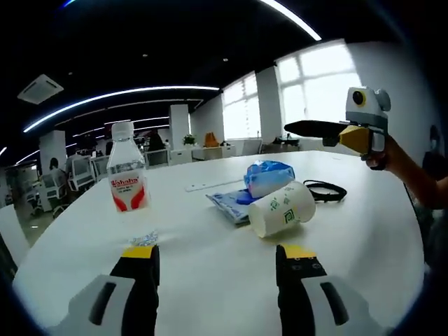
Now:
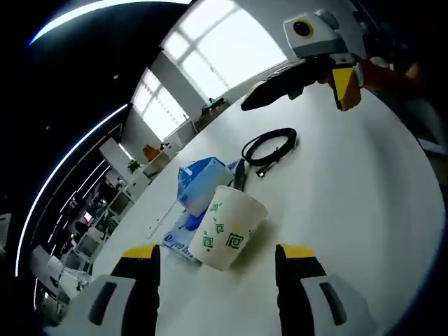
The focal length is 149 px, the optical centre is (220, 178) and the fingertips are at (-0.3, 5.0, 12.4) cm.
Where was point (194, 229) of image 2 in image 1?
[243, 205]
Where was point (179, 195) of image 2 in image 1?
[251, 174]
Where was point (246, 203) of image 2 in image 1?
[308, 199]
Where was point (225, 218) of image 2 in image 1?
[292, 198]
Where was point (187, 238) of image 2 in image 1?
[235, 205]
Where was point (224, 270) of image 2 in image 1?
[265, 234]
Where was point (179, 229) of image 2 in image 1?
[229, 198]
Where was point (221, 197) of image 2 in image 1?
[295, 187]
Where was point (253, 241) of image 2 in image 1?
[287, 233]
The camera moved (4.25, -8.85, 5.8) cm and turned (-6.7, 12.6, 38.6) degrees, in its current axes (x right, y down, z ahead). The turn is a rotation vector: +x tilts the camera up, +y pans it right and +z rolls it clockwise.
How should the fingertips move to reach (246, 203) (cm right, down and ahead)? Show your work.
Same point in image 1: (308, 199)
Lens distortion: too large to triangulate
Depth by eye: about 14.9 cm
Right of the camera = (x - centre x) * depth / focal length = (246 - 220) * 14.9 / 149 = 2.6 cm
Down from the camera = (y - centre y) * depth / focal length = (203 - 178) * 14.9 / 149 = 2.5 cm
Offset = (right, down, depth) - fingertips = (2.6, 2.5, 14.9) - (-0.3, 5.0, 12.4) = (2.9, -2.5, 2.5) cm
If I closed now, would that point be between the fingertips? no
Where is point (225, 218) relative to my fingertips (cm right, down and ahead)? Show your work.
Same point in image 1: (292, 198)
Lens distortion: small
With the camera's turn undone = (292, 198) rotated by (6.7, -12.6, -38.6) degrees = (249, 145)
Parallax in y = 145 - 218 = -73 px
Pixels from centre = 145 - 178 = -33 px
Depth = (focal length * move down - pixels from centre * move ahead) / parallax = (149 * (-8.85) - (-33) * 5.8) / (-73) = (-1318.65 - (-191.4)) / (-73) = -1127.25 / (-73) = 15.4 cm
Right of the camera = (x - centre x) * depth / focal length = (225 - 220) * 15.4 / 149 = 0.5 cm
Down from the camera = (y - centre y) * depth / focal length = (218 - 178) * 15.4 / 149 = 4.1 cm
Offset = (right, down, depth) - fingertips = (0.5, 4.1, 15.4) - (-0.3, 5.0, 12.4) = (0.8, -0.9, 3.0) cm
If I closed now, would that point be between the fingertips? no
